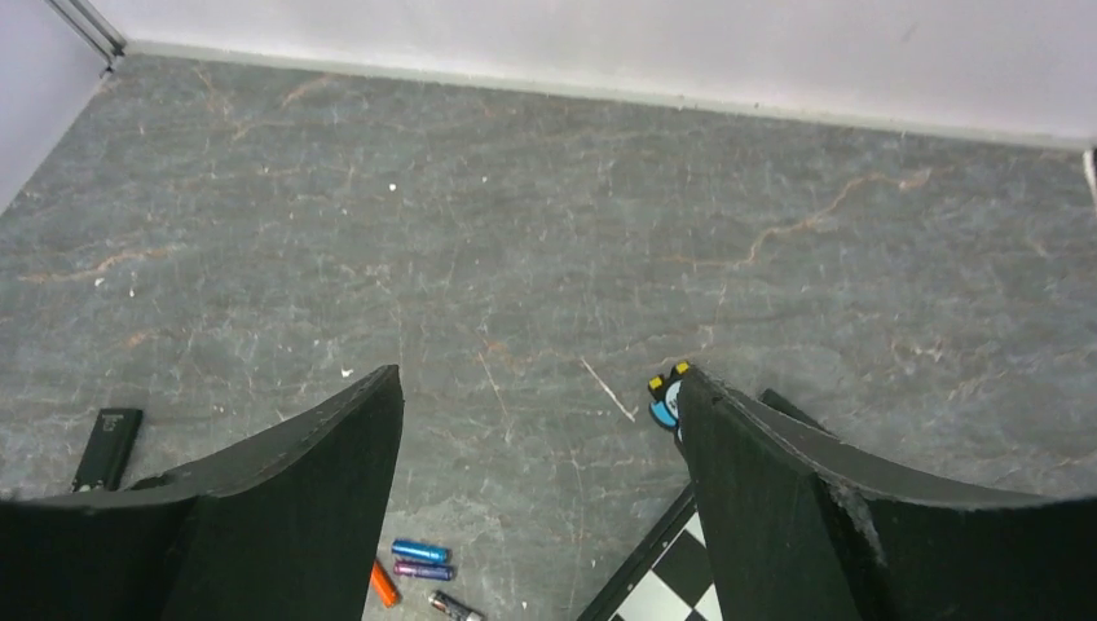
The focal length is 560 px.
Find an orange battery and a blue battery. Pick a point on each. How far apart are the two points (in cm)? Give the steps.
Orange battery: at (386, 585), depth ≈ 41.1 cm
Blue battery: at (417, 550), depth ≈ 41.8 cm
Gap across the image ≈ 3.2 cm
Depth gap = 41.8 − 41.1 = 0.7 cm
Distance = √(gap across the image² + depth gap²) = √(3.2² + 0.7²) = 3.3 cm
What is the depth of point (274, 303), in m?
0.539
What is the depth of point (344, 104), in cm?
64.4
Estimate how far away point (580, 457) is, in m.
0.439
